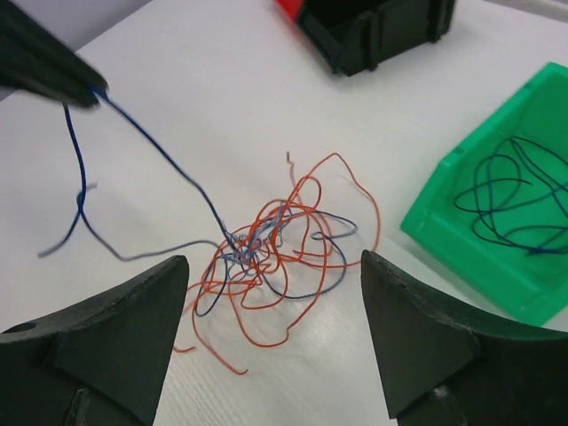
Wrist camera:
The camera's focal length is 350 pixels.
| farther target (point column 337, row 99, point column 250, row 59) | Point column 250, row 59. |
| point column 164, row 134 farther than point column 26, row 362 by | 0.398 m. |
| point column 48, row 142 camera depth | 0.498 m. |
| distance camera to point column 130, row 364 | 0.095 m. |
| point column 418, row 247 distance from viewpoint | 0.314 m. |
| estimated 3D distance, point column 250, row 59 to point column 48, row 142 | 0.314 m. |
